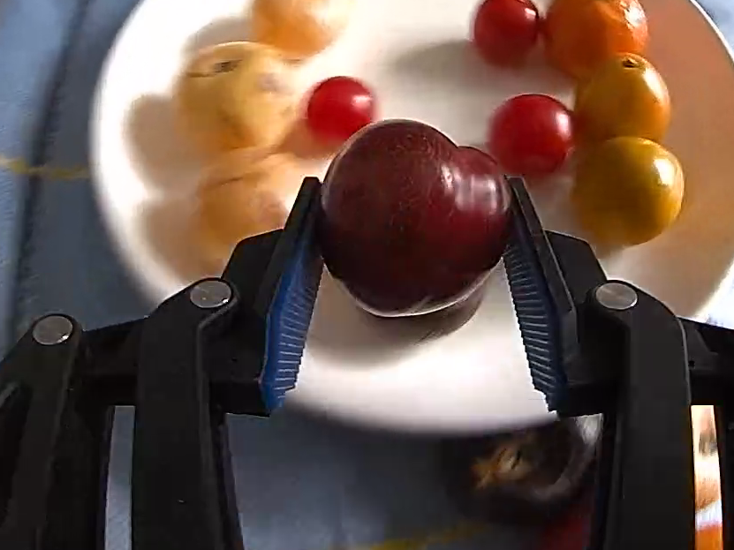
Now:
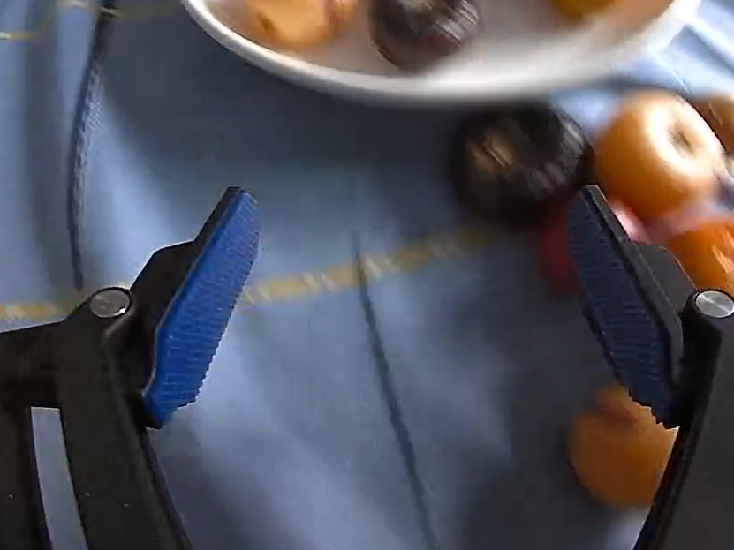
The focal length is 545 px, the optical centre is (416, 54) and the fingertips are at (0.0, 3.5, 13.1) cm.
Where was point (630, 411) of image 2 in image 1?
out of view
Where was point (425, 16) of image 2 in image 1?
[417, 287]
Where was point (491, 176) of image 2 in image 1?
[491, 489]
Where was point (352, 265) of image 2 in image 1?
out of view
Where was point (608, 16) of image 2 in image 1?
[650, 259]
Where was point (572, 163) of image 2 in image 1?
[582, 469]
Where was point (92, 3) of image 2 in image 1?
[18, 157]
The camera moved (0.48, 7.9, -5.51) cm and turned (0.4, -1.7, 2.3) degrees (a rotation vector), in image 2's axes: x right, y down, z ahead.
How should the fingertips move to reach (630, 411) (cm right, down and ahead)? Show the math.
Match in image 1: out of view, so can't triangulate
Depth by eye ≈ 10.5 cm
Right of the camera ≈ 5.3 cm
Down from the camera ≈ 8.7 cm
Offset = (right, down, depth) - fingertips = (5.3, 8.7, 10.5) - (0.0, 3.5, 13.1) = (5.3, 5.2, -2.6) cm
Between the fingers? no
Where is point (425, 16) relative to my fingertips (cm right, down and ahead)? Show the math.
Match in image 1: (417, 287)
Lens distortion: significant, but it mostly cancels in the depth
Without the rotation = (417, 287) rotated by (-0.4, 1.7, -2.3) degrees = (443, 291)
Disparity in y = 291 - 16 = 275 px
Pixels from centre = 291 - 54 = 237 px
Depth = (focal length · move down - pixels from centre · move ahead) / disparity = (545 · 7.9 - 237 · (-5.51)) / 275 = (4305.5 - (-1305.87)) / 275 = 5611.37 / 275 = 20.4 cm
Right of the camera = (x - centre x) · depth / focal length = (425 - 416) · 20.4 / 545 = 0.3 cm
Down from the camera = (y - centre y) · depth / focal length = (16 - 54) · 20.4 / 545 = -1.4 cm
Offset = (right, down, depth) - fingertips = (0.3, -1.4, 20.4) - (0.0, 3.5, 13.1) = (0.3, -4.9, 7.3) cm
Between the fingers? no
